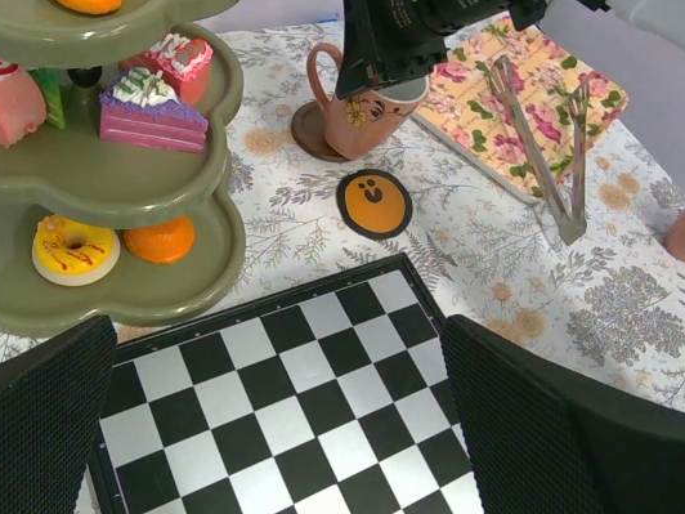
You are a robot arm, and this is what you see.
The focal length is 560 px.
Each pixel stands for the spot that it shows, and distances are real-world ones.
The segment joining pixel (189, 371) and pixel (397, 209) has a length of 28 centimetres.
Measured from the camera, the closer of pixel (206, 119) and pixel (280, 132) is pixel (206, 119).
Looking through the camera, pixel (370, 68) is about 44 centimetres away.
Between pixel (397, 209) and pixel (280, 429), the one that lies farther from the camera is pixel (397, 209).
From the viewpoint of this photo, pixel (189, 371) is 42 centimetres away.
